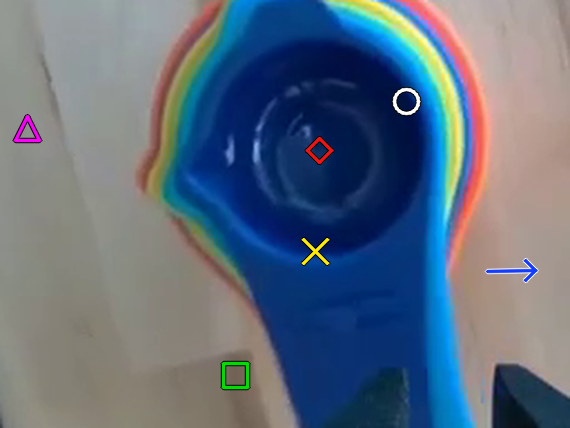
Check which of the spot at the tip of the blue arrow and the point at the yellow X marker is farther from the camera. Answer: spot at the tip of the blue arrow
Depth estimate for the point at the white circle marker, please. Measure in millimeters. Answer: 164
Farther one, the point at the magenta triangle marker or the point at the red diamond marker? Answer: point at the magenta triangle marker
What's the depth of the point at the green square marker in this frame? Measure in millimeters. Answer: 245
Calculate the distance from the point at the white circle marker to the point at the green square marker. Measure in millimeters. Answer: 122
